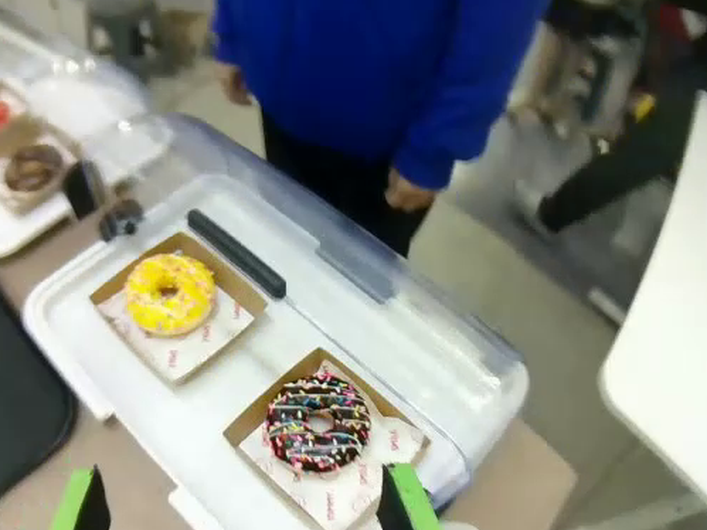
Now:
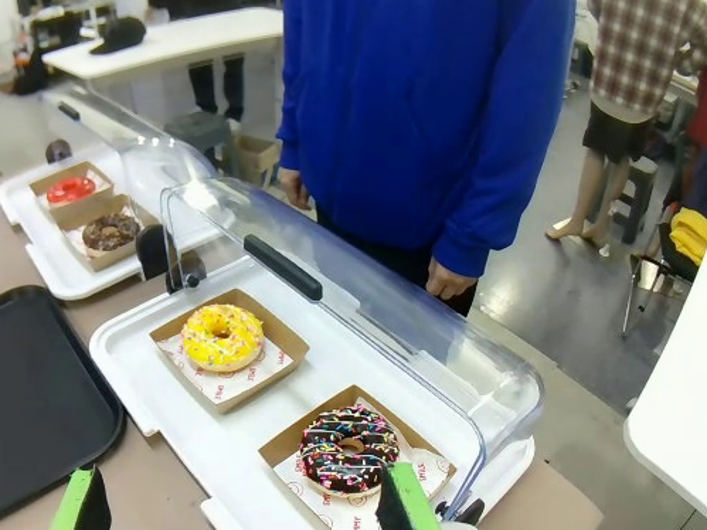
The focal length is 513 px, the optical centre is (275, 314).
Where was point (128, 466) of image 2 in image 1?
[85, 453]
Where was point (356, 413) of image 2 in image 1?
[323, 383]
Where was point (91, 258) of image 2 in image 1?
[14, 201]
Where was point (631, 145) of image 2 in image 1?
[593, 25]
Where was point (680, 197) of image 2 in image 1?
[645, 82]
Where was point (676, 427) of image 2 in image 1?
[651, 372]
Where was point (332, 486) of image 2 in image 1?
[303, 467]
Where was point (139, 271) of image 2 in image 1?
[69, 213]
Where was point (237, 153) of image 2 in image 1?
[165, 28]
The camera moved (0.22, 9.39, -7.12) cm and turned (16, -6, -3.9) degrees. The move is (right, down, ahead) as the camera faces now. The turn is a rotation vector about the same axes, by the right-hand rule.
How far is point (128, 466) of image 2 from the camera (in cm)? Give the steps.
Match in image 1: (85, 453)
Lens distortion: too large to triangulate
Estimated depth ≈ 49.7 cm
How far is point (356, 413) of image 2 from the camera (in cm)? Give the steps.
Match in image 1: (323, 383)
Lens distortion: small
Without the rotation = (323, 383) rotated by (-16, 6, 3.9) degrees = (374, 547)
Shift in y = 547 - 413 = 134 px
Pixels from centre = 547 - 314 = 233 px
Depth = (focal length · move down - pixels from centre · move ahead) / shift = (513 · 9.39 - 233 · (-7.12)) / 134 = (4817.07 - (-1658.96)) / 134 = 6476.03 / 134 = 48.3 cm
